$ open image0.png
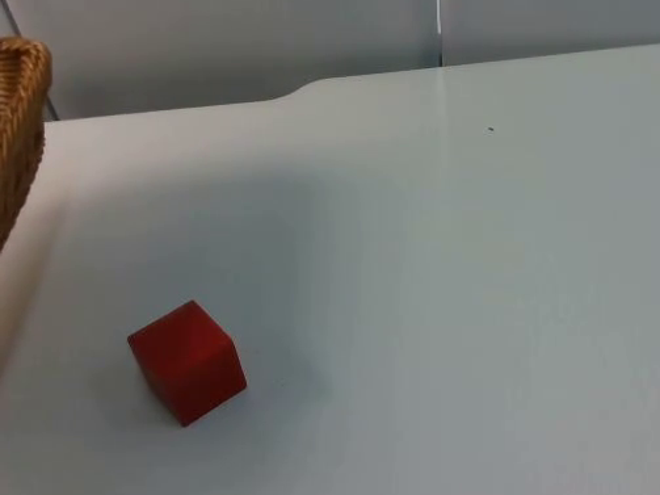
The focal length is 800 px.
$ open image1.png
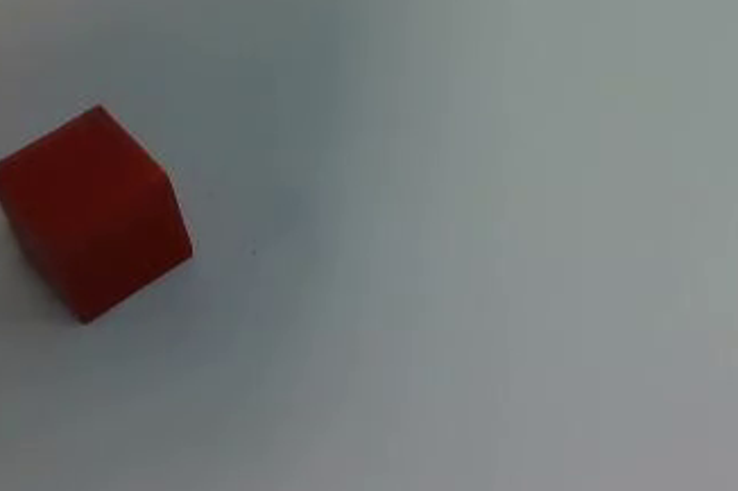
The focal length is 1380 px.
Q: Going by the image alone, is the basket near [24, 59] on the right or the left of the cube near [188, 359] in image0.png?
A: left
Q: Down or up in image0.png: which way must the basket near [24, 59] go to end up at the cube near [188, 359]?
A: down
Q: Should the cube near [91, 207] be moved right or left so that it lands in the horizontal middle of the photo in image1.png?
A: right
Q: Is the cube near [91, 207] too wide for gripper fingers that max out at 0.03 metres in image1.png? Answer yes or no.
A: yes
